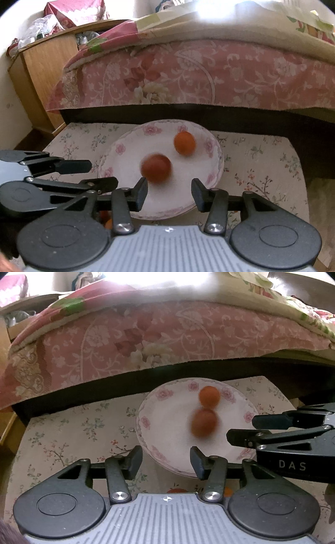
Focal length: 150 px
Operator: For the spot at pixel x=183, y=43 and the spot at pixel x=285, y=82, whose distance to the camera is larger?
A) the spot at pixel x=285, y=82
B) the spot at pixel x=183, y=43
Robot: B) the spot at pixel x=183, y=43
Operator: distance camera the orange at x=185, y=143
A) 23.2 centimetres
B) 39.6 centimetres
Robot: A) 23.2 centimetres
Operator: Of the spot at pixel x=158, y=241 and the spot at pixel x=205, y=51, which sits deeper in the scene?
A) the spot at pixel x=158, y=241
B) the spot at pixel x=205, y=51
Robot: B) the spot at pixel x=205, y=51
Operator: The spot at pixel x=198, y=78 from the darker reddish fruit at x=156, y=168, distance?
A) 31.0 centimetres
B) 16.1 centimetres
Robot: B) 16.1 centimetres
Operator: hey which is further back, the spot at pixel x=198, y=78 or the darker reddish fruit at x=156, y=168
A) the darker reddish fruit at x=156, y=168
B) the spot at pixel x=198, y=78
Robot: B) the spot at pixel x=198, y=78
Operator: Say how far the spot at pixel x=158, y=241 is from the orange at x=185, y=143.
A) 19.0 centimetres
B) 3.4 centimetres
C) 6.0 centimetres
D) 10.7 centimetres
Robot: A) 19.0 centimetres
